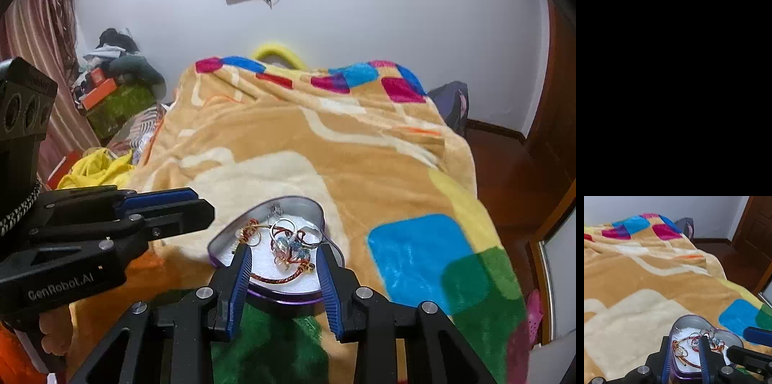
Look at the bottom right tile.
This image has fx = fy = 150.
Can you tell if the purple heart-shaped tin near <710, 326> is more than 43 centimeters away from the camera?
no
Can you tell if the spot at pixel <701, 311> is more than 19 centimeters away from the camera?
yes
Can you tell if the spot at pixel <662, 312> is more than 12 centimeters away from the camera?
yes
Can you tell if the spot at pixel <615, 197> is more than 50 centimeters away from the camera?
yes
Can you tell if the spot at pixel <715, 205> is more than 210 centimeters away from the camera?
no
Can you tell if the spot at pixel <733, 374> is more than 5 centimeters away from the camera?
yes
